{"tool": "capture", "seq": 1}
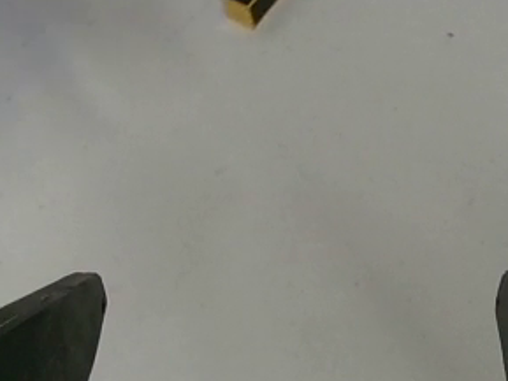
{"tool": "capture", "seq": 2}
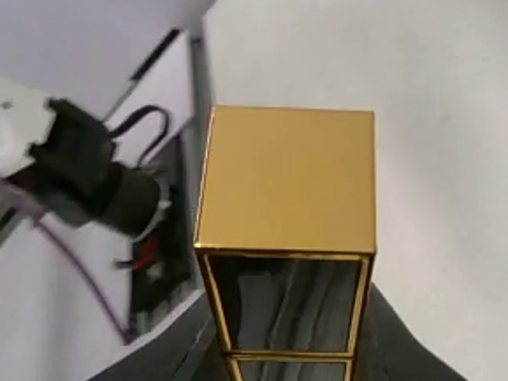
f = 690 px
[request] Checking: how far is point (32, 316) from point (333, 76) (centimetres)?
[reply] 50.5 centimeters
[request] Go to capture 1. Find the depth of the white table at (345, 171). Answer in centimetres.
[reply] 43.0 centimeters
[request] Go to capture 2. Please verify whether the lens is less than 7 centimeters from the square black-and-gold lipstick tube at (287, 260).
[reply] nope
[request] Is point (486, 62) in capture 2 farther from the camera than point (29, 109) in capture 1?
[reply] nope
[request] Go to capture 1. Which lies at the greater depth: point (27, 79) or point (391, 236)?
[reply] point (27, 79)
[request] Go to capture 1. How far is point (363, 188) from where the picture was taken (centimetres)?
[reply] 42.2 centimeters
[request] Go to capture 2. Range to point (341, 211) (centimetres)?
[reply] 8.9 centimeters
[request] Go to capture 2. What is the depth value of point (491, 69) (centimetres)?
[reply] 40.7 centimeters
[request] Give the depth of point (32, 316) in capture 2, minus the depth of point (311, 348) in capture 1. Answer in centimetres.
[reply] 46.5 centimeters
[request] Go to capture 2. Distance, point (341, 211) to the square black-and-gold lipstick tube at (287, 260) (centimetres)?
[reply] 1.0 centimeters
